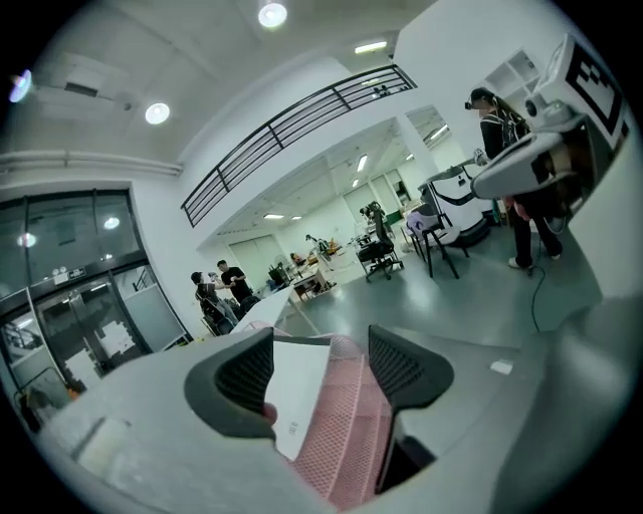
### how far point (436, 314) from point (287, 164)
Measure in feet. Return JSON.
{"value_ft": 10.0}

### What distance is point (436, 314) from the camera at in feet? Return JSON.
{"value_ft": 3.6}

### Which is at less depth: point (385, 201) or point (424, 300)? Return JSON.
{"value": "point (424, 300)"}

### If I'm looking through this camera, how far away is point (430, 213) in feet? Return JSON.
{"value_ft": 5.6}

